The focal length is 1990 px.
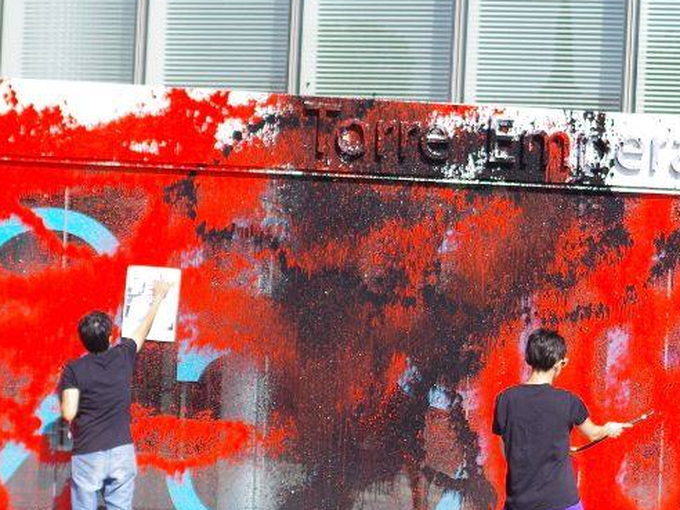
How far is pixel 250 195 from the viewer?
44.1 ft

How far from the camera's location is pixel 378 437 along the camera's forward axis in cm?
1338

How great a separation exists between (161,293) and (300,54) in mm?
3000

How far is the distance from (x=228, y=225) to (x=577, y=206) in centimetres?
236

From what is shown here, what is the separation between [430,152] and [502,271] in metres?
0.94

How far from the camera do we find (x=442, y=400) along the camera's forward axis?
44.0ft

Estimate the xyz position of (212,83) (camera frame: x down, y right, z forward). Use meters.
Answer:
(-1.33, -0.98, 15.78)

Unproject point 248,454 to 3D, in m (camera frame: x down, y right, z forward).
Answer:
(1.33, -0.61, 13.35)

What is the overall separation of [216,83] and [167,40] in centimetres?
52

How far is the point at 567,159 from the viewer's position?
13.5 metres

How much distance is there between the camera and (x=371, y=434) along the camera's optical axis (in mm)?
13375

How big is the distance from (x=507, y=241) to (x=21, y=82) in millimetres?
3357

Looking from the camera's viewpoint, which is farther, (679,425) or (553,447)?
(679,425)

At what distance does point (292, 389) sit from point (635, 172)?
2.76 m

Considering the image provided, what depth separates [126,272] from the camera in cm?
1340

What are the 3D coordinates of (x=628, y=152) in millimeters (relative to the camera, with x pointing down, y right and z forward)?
(-702, 1958, 13501)

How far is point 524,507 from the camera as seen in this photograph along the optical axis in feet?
34.9

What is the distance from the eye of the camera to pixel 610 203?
534 inches

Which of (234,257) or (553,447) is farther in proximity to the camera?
(234,257)

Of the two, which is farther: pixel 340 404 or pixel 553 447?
pixel 340 404

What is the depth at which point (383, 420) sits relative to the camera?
13.4 m
